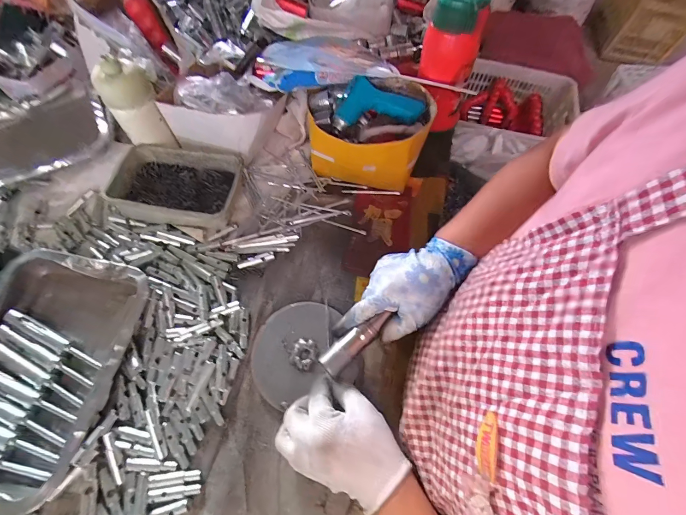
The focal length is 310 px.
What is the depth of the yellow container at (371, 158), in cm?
47.6
